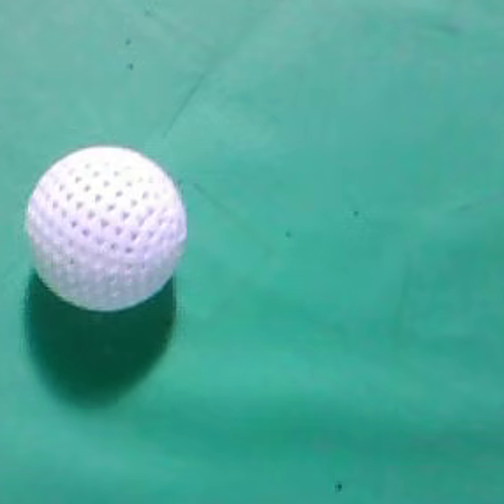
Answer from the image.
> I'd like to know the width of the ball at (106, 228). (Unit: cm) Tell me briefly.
Looks like 3.7 cm.
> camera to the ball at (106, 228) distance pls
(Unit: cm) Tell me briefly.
Roughly 19.1 cm.
